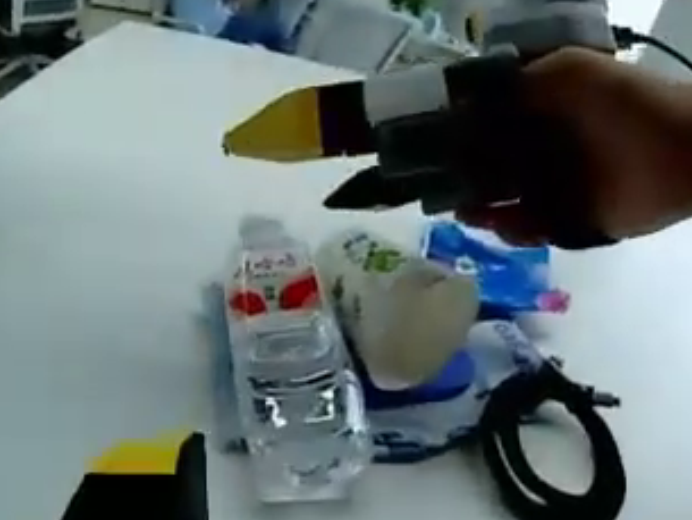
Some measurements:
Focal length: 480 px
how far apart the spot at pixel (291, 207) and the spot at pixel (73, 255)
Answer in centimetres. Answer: 20.1 cm.
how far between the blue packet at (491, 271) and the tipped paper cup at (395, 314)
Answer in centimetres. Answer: 16.5 cm.
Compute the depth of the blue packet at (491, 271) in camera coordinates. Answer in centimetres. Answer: 36.6 cm.
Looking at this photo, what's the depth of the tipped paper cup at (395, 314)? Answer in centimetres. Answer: 22.9 cm.
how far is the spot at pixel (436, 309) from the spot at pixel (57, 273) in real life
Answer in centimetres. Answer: 23.3 cm.
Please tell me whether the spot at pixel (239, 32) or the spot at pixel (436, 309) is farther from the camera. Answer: The spot at pixel (239, 32).
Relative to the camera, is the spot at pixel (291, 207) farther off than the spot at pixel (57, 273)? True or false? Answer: True.
